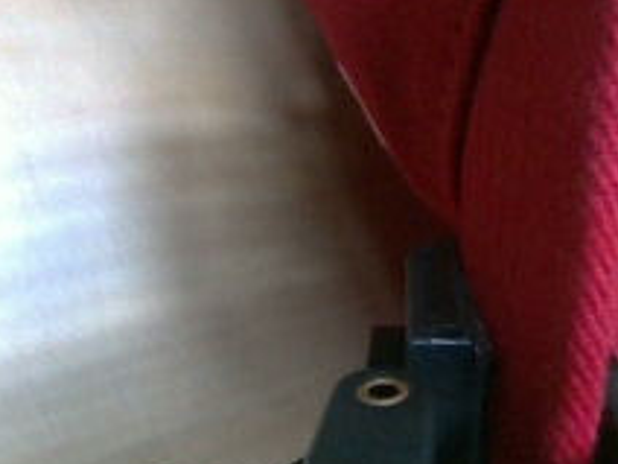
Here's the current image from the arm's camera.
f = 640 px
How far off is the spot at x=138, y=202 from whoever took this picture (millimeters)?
The spot at x=138, y=202 sits about 186 mm away.
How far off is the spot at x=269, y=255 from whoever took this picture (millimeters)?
The spot at x=269, y=255 sits about 191 mm away.
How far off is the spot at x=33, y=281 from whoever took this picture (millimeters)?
The spot at x=33, y=281 sits about 171 mm away.
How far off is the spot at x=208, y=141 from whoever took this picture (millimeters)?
The spot at x=208, y=141 sits about 199 mm away.
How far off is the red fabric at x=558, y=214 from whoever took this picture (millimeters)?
The red fabric at x=558, y=214 sits about 69 mm away.
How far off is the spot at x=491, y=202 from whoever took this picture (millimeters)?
The spot at x=491, y=202 sits about 82 mm away.
